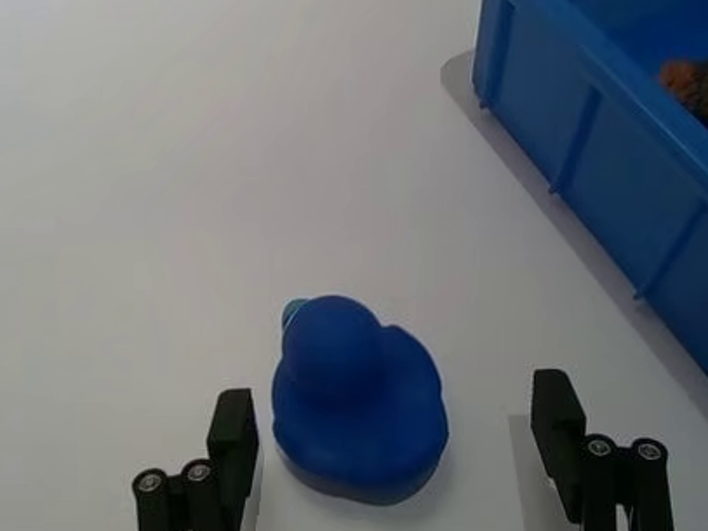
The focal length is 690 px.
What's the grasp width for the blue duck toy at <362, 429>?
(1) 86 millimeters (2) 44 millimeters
2
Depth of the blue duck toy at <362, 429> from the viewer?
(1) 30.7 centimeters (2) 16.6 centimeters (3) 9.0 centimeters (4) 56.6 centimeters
2
